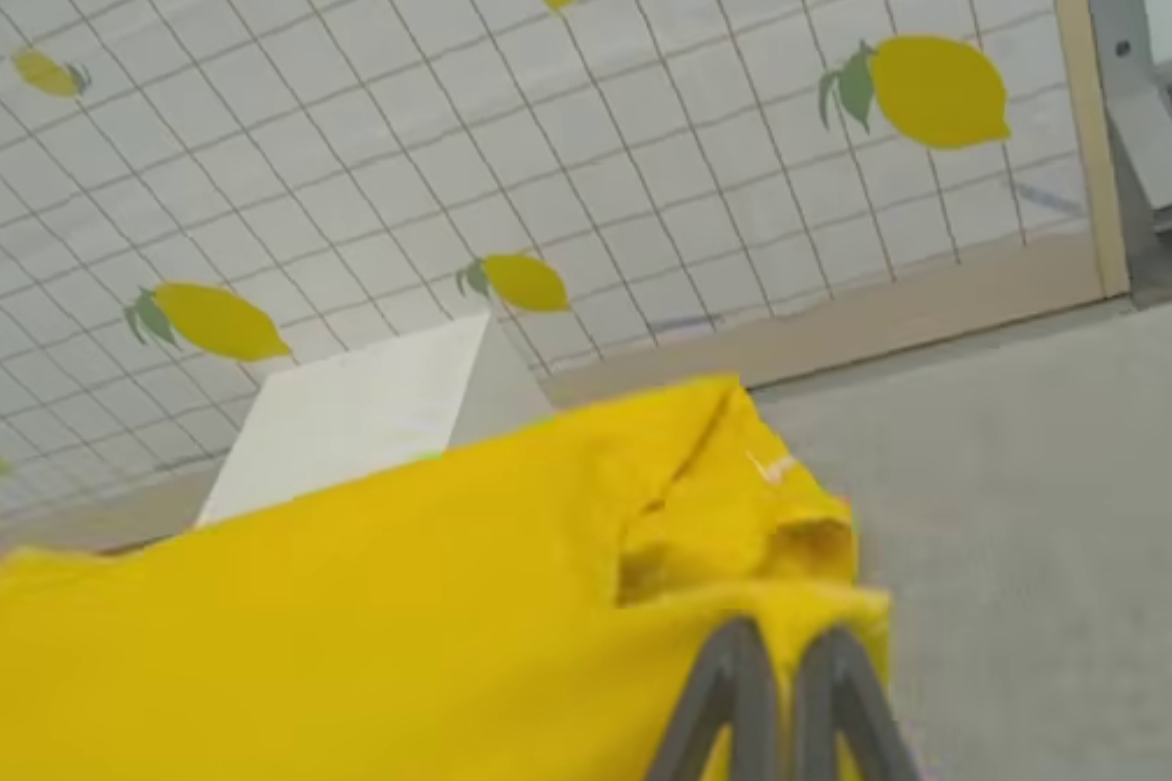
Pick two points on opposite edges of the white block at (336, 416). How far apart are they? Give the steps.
Real span ≈ 24.6 cm
Edge pixels: (231, 449), (529, 358)
Span in pixels = sqrt((529 - 231)^2 + (449 - 358)^2) = 312 px
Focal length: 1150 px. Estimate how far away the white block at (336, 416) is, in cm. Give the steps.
Depth = focal length * real span / span in pixels = 1150 * 24.6 / 312 = 90.7 cm
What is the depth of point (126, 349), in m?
0.938
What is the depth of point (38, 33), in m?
0.742
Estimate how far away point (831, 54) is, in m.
0.736
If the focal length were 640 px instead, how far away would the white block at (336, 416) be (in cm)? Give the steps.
Depth = focal length * real span / span in pixels = 640 * 24.6 / 312 = 50.5 cm
